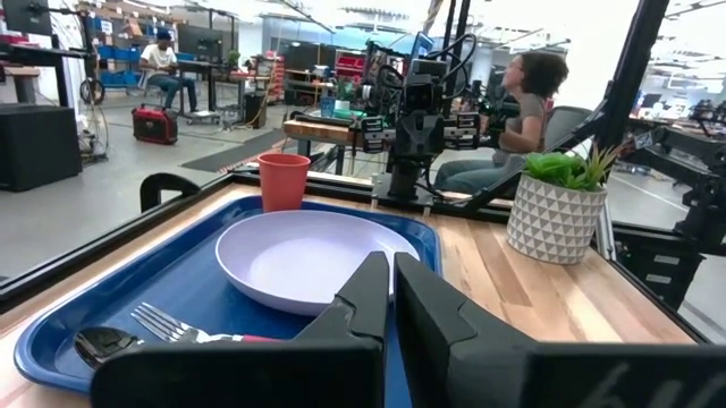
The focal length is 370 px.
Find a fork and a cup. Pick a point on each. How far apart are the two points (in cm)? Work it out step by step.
Fork: pixel (170, 329), depth: about 34.2 cm
Cup: pixel (284, 168), depth: about 51.4 cm
Difference in the image plane: about 18.3 cm
Depth difference = 51.4 - 34.2 = 17.2 cm
Total distance = sqrt(difference in the image plane^2 + depth difference^2) = sqrt(18.3^2 + 17.2^2) = 25.1 cm
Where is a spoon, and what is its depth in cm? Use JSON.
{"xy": [102, 343], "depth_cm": 29.0}
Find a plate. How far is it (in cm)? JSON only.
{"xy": [290, 253], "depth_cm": 48.5}
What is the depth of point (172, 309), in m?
0.370
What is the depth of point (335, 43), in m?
5.063
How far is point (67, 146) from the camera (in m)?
2.812
